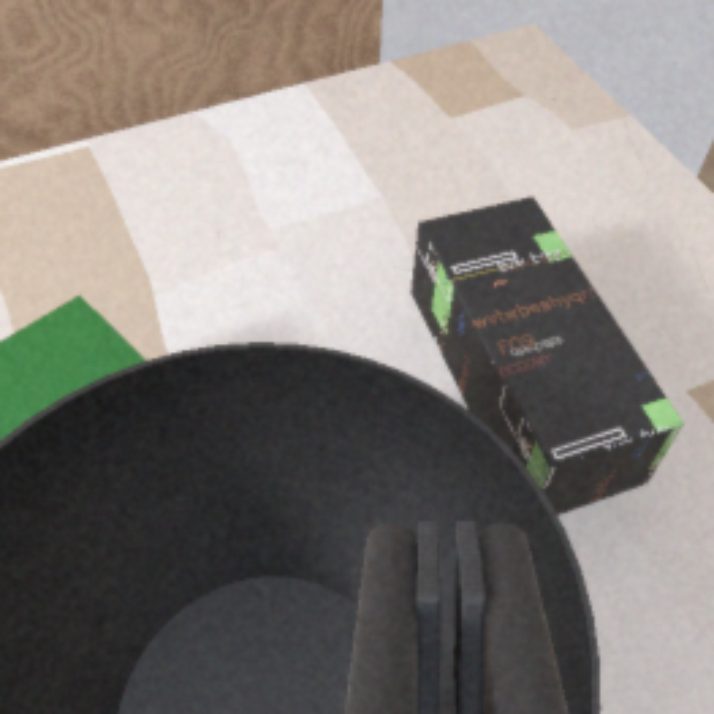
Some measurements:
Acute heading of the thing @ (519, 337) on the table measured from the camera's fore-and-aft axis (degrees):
20
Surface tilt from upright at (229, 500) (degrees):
35
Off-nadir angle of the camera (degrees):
36
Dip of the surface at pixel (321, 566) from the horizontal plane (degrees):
48
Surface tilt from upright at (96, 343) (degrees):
90
